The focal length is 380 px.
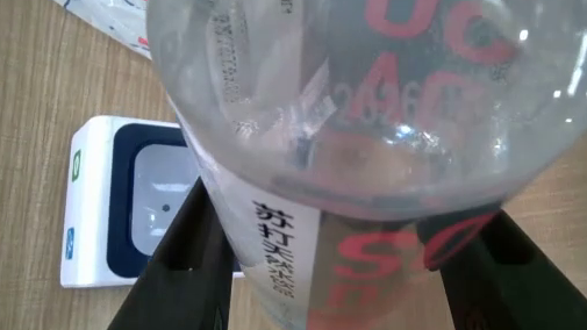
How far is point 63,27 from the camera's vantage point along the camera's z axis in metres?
0.249

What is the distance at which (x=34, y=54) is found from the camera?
0.238 m

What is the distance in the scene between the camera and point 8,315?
0.699 feet

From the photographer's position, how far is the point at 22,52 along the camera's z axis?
0.235 metres

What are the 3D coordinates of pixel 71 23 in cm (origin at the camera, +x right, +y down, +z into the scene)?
(-14.7, -9.4, 25.2)

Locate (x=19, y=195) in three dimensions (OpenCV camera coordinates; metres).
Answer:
(-0.163, 0.018, 0.225)

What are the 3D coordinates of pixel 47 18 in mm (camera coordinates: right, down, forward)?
(-158, -95, 245)

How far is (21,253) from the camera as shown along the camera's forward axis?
0.222 m

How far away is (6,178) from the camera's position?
22.3cm

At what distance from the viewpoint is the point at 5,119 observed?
0.225 m

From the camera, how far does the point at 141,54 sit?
273 millimetres

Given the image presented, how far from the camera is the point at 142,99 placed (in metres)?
0.273
